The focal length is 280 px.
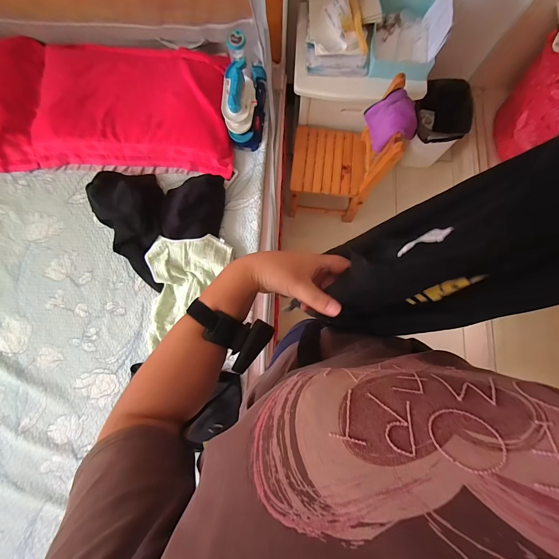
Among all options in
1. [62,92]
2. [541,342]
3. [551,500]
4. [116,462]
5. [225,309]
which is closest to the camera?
[551,500]

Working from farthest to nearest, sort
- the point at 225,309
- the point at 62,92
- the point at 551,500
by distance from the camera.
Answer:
the point at 62,92, the point at 225,309, the point at 551,500

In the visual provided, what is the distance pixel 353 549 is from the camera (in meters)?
0.124

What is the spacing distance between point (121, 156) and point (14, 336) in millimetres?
712

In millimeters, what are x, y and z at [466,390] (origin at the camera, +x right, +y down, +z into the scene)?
(120, 71, 178)

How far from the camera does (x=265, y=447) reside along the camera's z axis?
0.533ft

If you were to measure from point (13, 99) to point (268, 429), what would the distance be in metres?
1.400

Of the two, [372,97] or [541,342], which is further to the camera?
[372,97]

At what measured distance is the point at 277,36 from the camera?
92.3 cm

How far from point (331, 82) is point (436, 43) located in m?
0.320

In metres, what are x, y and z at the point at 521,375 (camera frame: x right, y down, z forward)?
(0.801, 0.319, 0.913)

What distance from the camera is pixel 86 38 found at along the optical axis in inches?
36.33

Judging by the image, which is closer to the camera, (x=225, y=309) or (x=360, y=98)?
(x=225, y=309)

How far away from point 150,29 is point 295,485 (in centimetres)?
128.3

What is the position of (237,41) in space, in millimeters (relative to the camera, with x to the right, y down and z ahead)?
(-122, -697, 808)

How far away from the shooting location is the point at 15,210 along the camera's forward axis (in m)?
0.978

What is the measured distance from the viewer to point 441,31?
2.728ft

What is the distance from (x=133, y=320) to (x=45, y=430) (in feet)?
1.376

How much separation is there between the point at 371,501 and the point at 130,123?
1.180 meters

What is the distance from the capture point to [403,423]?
0.160 m

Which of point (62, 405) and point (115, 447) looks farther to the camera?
point (62, 405)

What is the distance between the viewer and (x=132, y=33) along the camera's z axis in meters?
0.924

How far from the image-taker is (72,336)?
0.922 m
